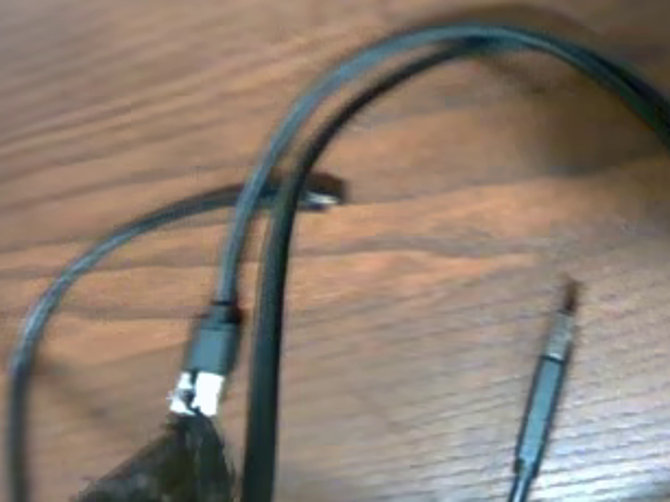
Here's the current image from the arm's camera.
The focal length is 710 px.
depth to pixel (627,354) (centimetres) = 18.1
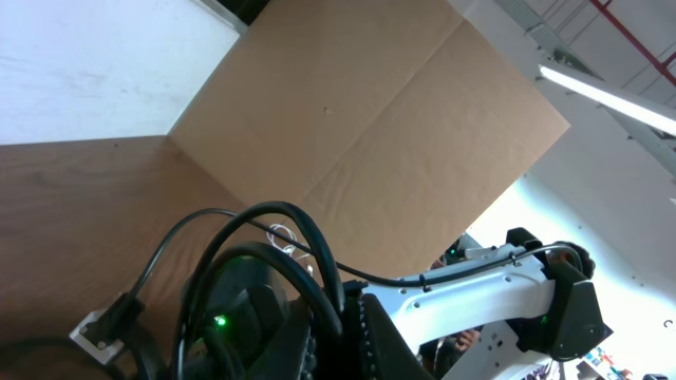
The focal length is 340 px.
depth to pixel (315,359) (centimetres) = 7.8
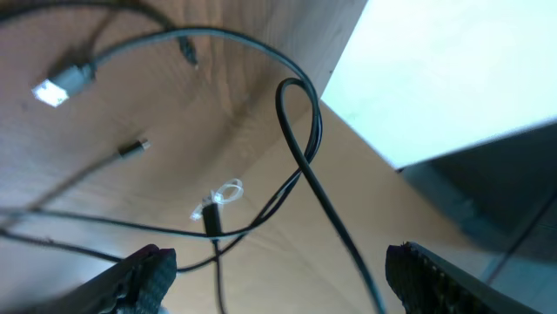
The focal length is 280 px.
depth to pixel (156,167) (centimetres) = 37.0
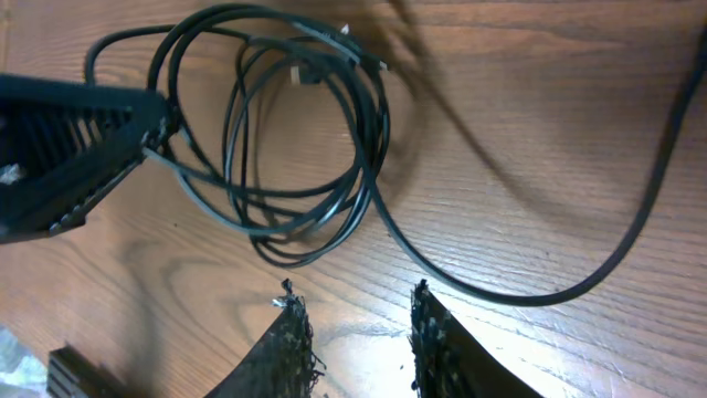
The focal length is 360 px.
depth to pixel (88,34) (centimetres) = 49.2
